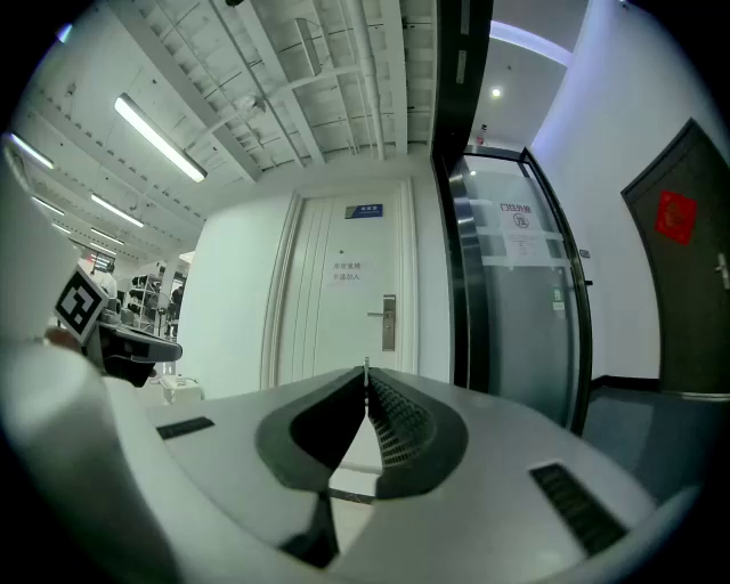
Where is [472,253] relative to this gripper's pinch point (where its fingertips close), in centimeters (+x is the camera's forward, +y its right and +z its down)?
(76.8, 60.0, -24.8)

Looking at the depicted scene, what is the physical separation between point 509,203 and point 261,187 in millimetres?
2383

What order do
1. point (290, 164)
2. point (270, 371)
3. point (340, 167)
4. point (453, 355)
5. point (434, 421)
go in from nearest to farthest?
point (434, 421) → point (453, 355) → point (270, 371) → point (340, 167) → point (290, 164)

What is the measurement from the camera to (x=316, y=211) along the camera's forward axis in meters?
1.408

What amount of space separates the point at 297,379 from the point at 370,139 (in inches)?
90.32

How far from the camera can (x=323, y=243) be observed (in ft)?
4.249

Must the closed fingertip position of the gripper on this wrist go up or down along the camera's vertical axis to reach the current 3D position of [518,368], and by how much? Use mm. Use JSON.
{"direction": "down", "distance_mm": 370}

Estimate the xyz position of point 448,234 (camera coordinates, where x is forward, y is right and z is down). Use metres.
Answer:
(1.048, 0.536, -0.356)

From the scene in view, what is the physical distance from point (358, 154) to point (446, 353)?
199.0 centimetres

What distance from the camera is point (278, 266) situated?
124.5 centimetres

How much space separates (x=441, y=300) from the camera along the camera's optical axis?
1015 mm

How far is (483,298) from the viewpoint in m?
0.800

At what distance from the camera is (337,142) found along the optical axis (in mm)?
1545

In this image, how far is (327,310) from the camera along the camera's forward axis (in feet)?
3.710

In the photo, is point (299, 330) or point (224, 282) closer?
point (299, 330)

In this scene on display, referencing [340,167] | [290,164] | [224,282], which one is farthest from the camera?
[290,164]

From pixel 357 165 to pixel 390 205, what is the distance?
640 mm

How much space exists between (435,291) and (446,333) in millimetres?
267

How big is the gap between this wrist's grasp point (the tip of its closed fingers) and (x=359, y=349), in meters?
0.981

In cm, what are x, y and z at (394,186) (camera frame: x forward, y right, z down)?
(135.2, 22.9, -87.9)

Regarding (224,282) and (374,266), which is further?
(224,282)

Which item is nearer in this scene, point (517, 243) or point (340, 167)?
point (517, 243)

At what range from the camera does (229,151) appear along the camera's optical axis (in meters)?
1.300

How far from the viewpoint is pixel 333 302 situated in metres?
1.141

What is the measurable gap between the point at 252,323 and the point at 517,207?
2.109 m

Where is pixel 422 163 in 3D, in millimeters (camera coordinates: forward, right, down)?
(1405, 529, -1199)

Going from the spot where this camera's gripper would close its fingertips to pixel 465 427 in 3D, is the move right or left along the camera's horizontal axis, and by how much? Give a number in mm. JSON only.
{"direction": "right", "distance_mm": 42}
